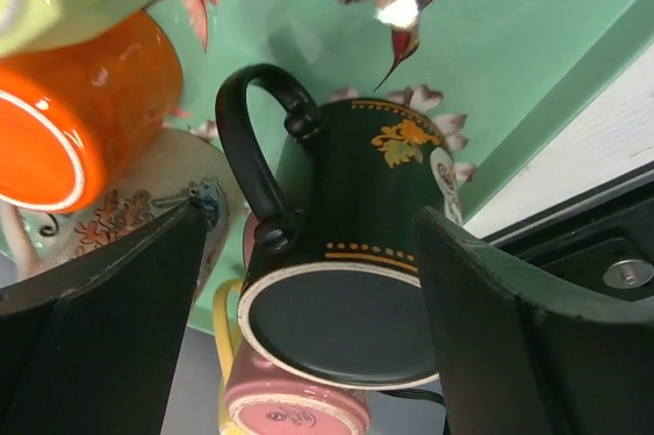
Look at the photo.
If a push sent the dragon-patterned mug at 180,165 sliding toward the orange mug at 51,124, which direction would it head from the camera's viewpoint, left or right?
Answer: left
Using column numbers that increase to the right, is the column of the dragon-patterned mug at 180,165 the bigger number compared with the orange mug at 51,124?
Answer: yes
